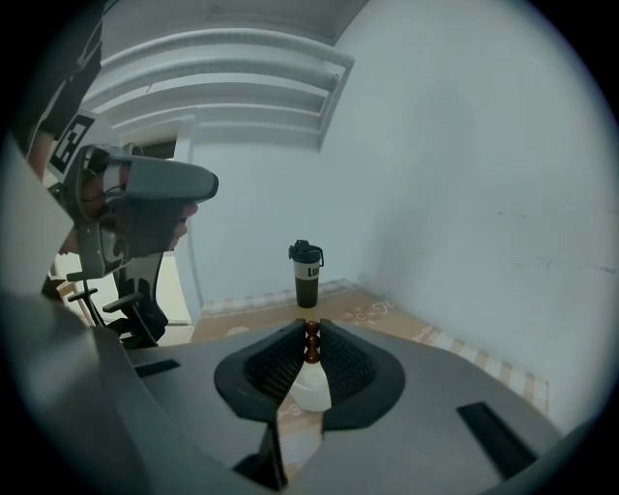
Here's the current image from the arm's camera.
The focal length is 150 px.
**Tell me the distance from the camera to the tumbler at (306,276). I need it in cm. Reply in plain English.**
About 42.5 cm.

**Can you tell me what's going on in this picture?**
A fisheye view from a gripper shows its black jaws around a brown, shiny object above a patterned tablecloth, with a lidded tumbler near a pale wall and another handheld device on the left.

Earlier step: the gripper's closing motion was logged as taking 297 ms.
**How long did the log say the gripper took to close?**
297 ms

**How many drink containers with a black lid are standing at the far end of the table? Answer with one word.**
One

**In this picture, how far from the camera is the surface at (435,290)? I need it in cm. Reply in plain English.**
Around 33.5 cm.

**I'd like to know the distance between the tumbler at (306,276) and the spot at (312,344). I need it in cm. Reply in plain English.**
Close to 32.8 cm.

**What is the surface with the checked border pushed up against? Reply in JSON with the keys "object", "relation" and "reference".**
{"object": "patterned tablecloth", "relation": "next to", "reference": "white wall"}

